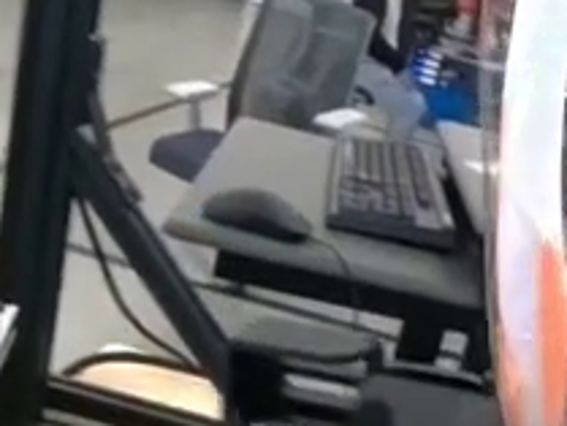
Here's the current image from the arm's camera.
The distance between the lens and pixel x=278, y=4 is 3.193 meters.
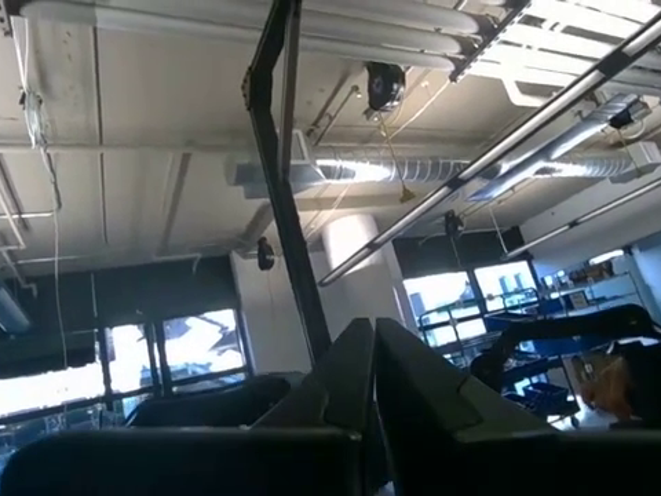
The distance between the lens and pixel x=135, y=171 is 3.351 meters.
